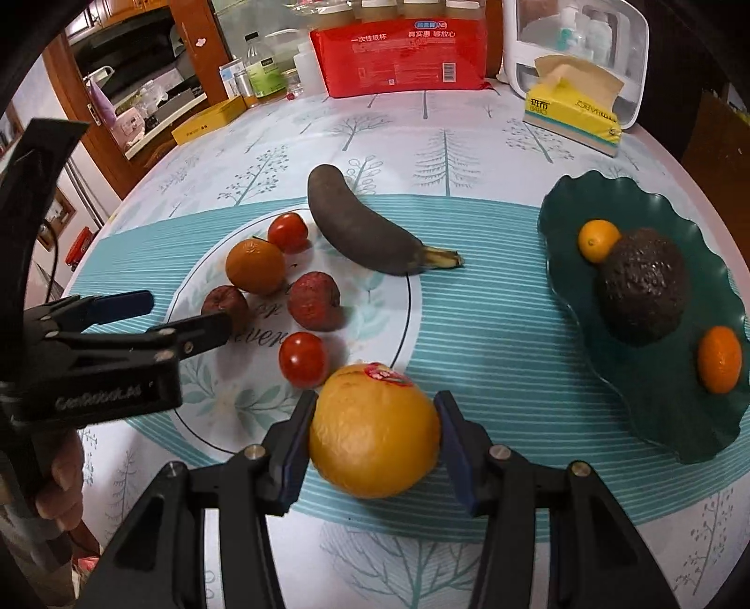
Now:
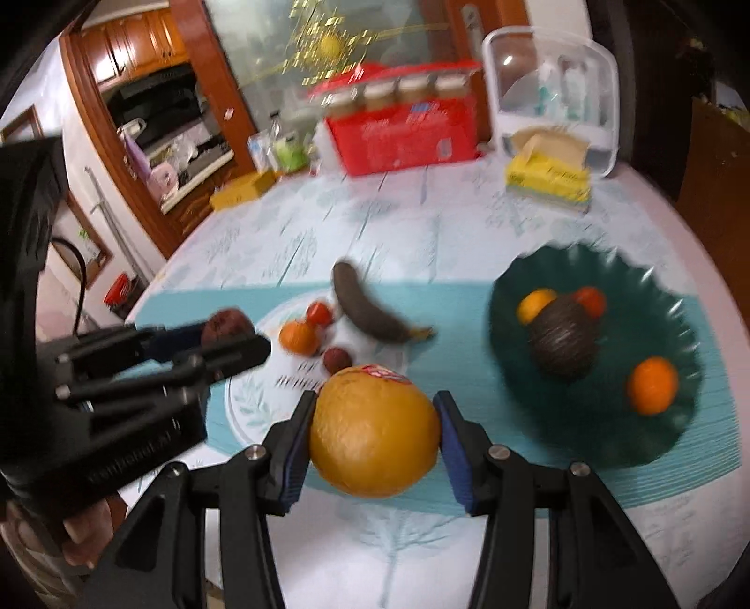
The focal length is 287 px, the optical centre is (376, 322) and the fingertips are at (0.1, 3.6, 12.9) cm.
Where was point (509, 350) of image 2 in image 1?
[569, 292]
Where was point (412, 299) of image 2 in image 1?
[420, 216]
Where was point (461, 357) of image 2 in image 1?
[500, 297]
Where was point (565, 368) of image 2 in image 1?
[655, 324]
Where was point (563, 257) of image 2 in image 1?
[612, 189]
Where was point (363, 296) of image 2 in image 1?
[353, 204]
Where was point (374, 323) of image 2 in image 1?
[368, 246]
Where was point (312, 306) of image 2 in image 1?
[278, 221]
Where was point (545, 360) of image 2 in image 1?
[632, 311]
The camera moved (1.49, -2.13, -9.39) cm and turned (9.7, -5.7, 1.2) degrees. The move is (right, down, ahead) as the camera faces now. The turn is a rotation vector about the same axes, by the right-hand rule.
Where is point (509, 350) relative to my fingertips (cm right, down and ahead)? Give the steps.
Match in image 1: (569, 292)
Lens distortion: too large to triangulate
Depth by eye ≈ 21.8 cm
Right of the camera ≈ 11.0 cm
Down from the camera ≈ 2.3 cm
Offset = (right, down, depth) − fingertips = (11.0, 2.3, 21.8) − (0.1, 3.6, 12.9) = (10.9, -1.3, 8.9) cm
Between the fingers? no
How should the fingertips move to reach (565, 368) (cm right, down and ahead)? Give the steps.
Match in image 1: (655, 324)
Lens distortion: too large to triangulate
Depth by eye ≈ 17.1 cm
Right of the camera ≈ 13.5 cm
Down from the camera ≈ 3.3 cm
Offset = (right, down, depth) − fingertips = (13.5, 3.3, 17.1) − (0.1, 3.6, 12.9) = (13.4, -0.3, 4.2) cm
Between the fingers? no
